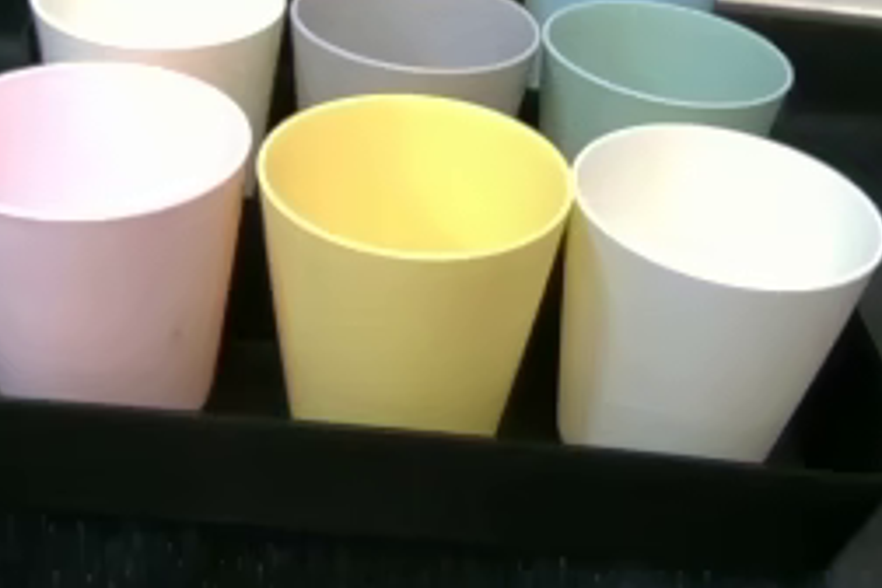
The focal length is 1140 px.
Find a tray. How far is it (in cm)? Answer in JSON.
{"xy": [376, 477], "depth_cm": 26.9}
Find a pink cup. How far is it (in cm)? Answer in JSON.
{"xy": [85, 229], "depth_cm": 24.1}
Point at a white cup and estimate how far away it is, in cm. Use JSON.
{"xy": [719, 285], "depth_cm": 24.4}
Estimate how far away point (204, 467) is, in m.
0.268
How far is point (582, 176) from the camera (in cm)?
28.0
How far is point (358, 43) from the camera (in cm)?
37.8
